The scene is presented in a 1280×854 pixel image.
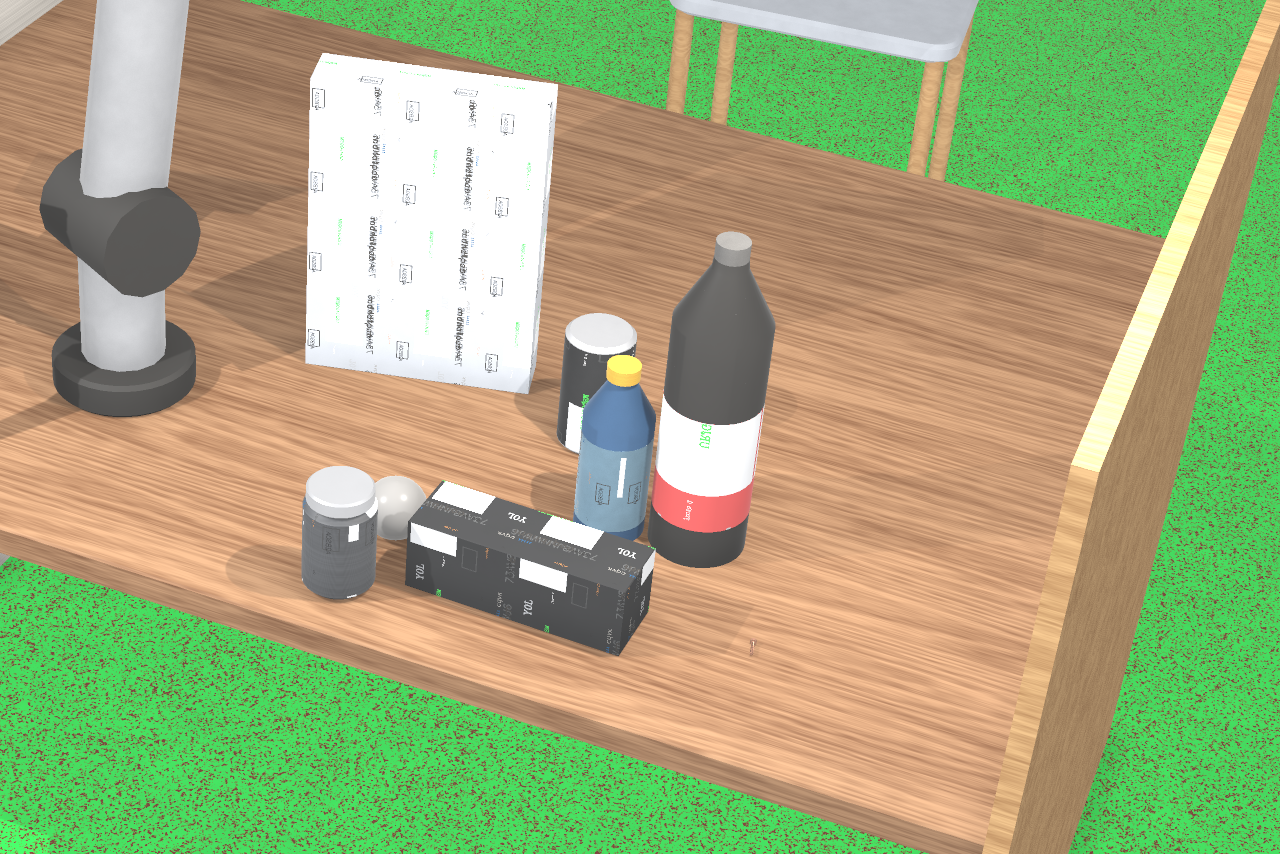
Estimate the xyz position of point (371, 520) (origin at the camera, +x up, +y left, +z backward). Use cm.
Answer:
(-7.8, 22.5, -215.5)

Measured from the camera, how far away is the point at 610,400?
221.7 centimetres

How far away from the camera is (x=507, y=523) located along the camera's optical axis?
2.18m

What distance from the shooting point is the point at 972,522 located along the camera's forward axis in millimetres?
2363

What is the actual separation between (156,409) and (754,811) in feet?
3.31

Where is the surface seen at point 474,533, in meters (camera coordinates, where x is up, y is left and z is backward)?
(-0.090, 0.140, -2.168)

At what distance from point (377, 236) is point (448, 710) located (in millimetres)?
931

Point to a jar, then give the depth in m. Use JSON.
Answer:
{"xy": [339, 532], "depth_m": 2.142}

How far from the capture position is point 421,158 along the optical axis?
2335 millimetres

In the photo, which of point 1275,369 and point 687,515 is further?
point 1275,369

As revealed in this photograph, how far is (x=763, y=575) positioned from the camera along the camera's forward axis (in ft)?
7.45

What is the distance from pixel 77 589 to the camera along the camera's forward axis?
328.1cm

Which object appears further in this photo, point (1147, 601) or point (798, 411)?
point (1147, 601)

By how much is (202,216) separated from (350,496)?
64.7cm

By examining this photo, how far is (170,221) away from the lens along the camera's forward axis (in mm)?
2298

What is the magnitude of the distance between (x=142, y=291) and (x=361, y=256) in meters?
0.21

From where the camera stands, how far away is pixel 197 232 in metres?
2.33

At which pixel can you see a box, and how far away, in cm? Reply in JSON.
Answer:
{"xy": [427, 221], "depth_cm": 237.2}

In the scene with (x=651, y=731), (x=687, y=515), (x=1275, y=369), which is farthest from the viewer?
(x=1275, y=369)
